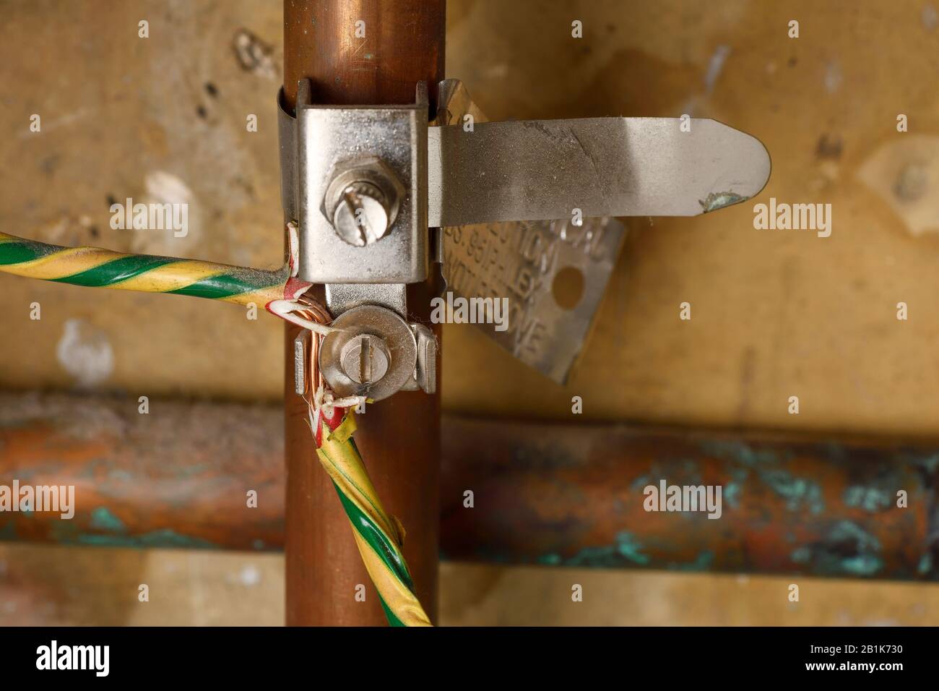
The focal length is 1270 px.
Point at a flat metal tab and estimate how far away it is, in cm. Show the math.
Location: (591, 168)
Edge pixels: (430, 174), (768, 162)
Size in pixels = √((768 − 430)² + (174 − 162)²) = 338 px
Physical size ≈ 3.4 cm
Distance from the camera = focal length × physical size ÷ size in pixels = 1270 × 3.4 ÷ 338 = 12.8 cm
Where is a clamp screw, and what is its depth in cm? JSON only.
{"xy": [362, 200], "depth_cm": 11.5}
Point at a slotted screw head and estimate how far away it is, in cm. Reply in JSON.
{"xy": [362, 215], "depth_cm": 11.6}
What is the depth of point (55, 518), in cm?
18.4
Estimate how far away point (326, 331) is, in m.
0.121
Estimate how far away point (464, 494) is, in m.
0.179
